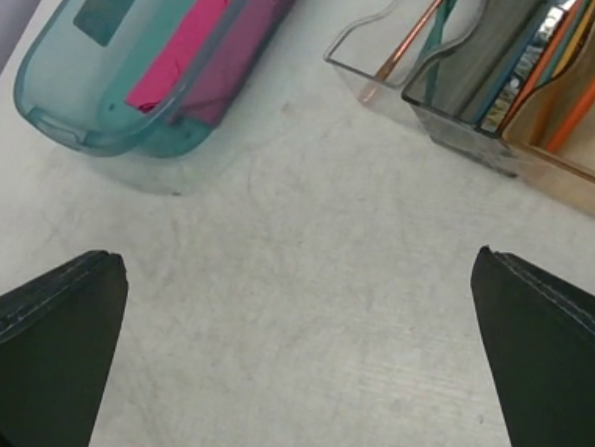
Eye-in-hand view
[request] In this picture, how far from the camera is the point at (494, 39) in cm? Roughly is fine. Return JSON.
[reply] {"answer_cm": 43}
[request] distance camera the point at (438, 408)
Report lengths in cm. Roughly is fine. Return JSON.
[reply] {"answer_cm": 39}
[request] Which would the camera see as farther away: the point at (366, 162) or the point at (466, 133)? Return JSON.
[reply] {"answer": "point at (366, 162)"}
